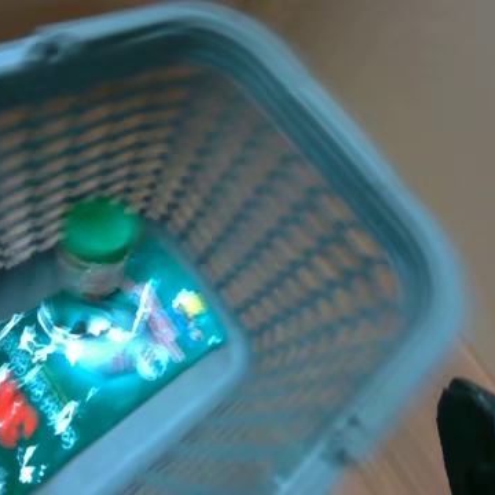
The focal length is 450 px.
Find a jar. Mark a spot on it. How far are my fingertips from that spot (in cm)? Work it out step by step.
Where the fingertips would meet: at (209, 406), depth ≈ 9.5 cm
Jar: at (99, 226), depth ≈ 37.9 cm
Forward = object depth − fingertip depth = 37.9 − 9.5 = 28.4 cm
Right of the fingertips ≈ -9.6 cm
Down from the fingertips ≈ -5.3 cm
Straight-line distance = √(forward² + right² + down²) = √(28.4² + (-9.6)² + (-5.3)²) = 30.4 cm
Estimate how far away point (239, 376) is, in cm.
45.7
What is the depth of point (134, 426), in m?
0.408
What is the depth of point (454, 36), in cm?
52.3
